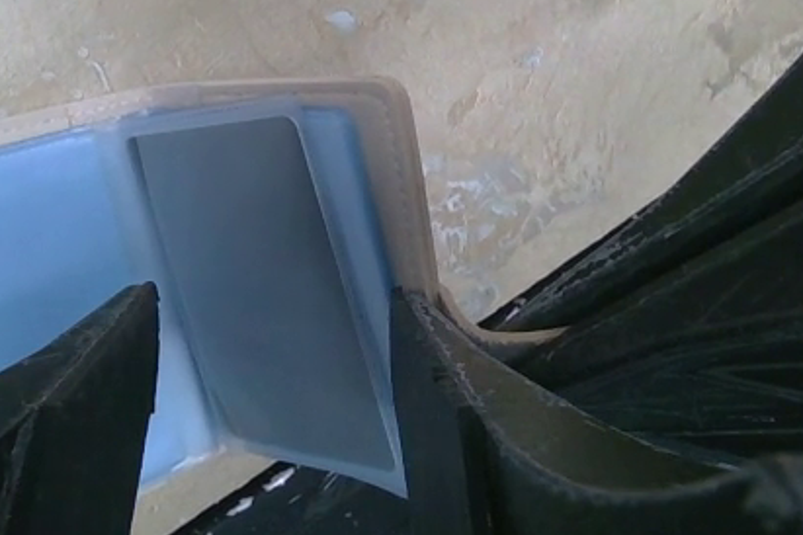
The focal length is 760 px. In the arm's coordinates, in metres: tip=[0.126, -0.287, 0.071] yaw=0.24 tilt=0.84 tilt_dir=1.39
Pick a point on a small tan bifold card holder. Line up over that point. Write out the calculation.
Small tan bifold card holder: at (264, 200)
Going straight down, the gripper lands at: (212, 267)
Gap right in the picture: about 0.005 m
Gap up in the picture: about 0.018 m
Picture right, in the arm's axes = (cos(yaw), sin(yaw)) = (cos(0.24), sin(0.24)) = (0.971, 0.238)
Picture up, in the arm's axes = (-sin(yaw), cos(yaw)) = (-0.238, 0.971)
Move = gap right * picture right + gap up * picture up = 0.005 * (0.971, 0.238) + 0.018 * (-0.238, 0.971) = (0.001, 0.019) m
Goal = tip + move = (0.126, -0.287) + (0.001, 0.019) = (0.127, -0.268) m
Distance to move = sqrt(0.001^2 + 0.019^2) = 0.019 m
Lined up to begin with (within 0.02 m)? 0.019 < 0.02, so yes
